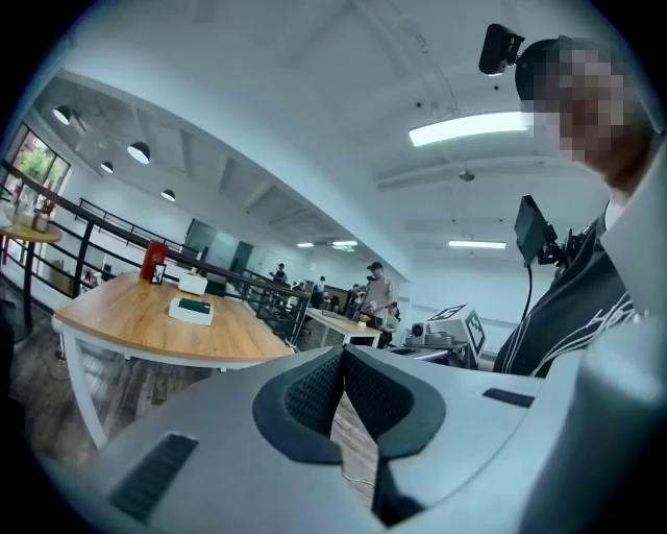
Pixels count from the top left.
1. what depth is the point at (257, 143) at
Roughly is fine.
145 centimetres
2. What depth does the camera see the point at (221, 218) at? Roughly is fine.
503 centimetres
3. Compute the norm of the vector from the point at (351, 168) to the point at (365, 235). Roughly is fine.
126 centimetres
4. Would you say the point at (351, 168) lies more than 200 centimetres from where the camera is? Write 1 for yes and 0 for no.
1
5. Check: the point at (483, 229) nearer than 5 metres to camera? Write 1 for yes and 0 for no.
1
